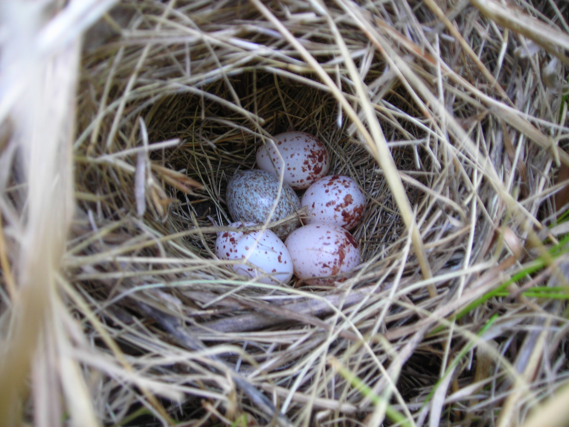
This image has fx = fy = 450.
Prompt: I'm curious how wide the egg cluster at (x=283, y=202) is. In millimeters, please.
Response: Roughly 38 mm.

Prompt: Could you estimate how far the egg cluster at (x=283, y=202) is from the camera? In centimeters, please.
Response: Its depth is about 11.8 cm.

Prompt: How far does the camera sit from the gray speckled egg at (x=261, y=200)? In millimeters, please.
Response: The gray speckled egg at (x=261, y=200) sits about 115 mm away.

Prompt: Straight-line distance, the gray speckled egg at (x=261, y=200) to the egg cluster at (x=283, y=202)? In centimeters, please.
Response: 0.6 cm or so.

